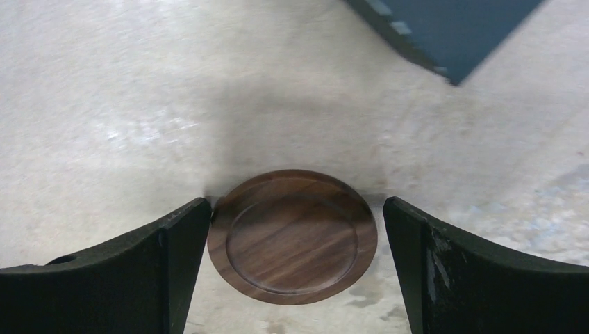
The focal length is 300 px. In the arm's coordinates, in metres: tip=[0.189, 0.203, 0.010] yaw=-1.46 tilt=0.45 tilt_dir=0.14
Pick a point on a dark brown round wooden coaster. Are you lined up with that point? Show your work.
Dark brown round wooden coaster: at (293, 232)
Going straight down, the gripper lands at: (296, 202)
Gap right in the image: about -0.002 m
Gap up in the image: about -0.015 m
Image right, in the arm's axes = (cos(yaw), sin(yaw)) = (cos(-1.46), sin(-1.46)) = (0.111, -0.994)
Image up, in the arm's axes = (-sin(yaw), cos(yaw)) = (0.994, 0.111)
Move = gap right * image right + gap up * image up = -0.002 * (0.111, -0.994) + (-0.015) * (0.994, 0.111) = (-0.015, 0.000) m
New position = tip + move = (0.189, 0.203) + (-0.015, 0.000) = (0.174, 0.203) m
Length of the move = sqrt((-0.015)^2 + 0.000^2) = 0.015 m
Lined up (within 0.02 m)? 0.015 < 0.02, so yes
